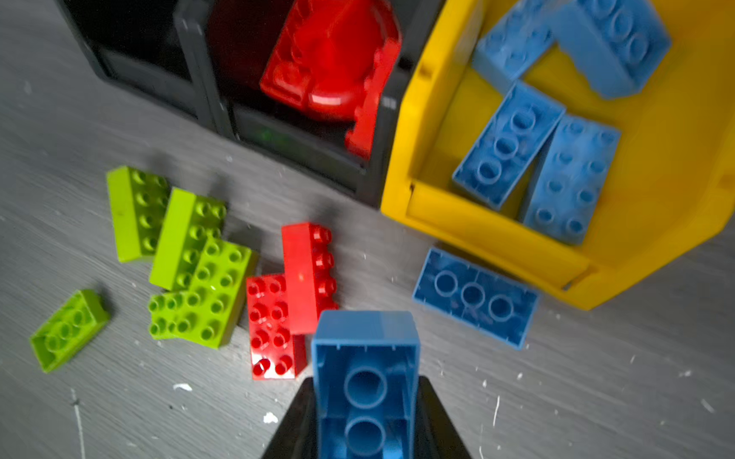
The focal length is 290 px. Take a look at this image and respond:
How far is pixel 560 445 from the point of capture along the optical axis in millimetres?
170

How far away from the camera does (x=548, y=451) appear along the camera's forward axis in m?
0.171

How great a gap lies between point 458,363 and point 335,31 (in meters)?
0.198

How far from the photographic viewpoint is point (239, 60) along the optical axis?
0.171 meters

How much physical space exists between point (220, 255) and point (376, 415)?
15.5 cm

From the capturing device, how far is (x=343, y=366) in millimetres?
89

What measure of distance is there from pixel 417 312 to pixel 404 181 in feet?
0.290

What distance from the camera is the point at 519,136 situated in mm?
163

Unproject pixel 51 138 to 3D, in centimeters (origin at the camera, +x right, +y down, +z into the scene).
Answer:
(-29.5, -8.0, 26.5)

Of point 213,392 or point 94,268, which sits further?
point 94,268

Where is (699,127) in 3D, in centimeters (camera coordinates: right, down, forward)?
(13.0, -3.8, 11.2)

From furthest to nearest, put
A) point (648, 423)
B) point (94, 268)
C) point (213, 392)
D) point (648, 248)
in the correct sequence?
point (94, 268) → point (213, 392) → point (648, 423) → point (648, 248)

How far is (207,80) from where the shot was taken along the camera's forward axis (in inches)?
6.36

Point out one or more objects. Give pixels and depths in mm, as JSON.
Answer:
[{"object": "held blue brick", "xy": [365, 345], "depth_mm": 85}, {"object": "yellow bin", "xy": [484, 245], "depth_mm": 151}, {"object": "loose blue brick", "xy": [474, 296], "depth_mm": 169}]

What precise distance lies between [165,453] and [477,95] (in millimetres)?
336

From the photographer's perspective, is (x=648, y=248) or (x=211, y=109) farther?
(x=211, y=109)

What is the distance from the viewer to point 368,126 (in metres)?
0.163

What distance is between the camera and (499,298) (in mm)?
166
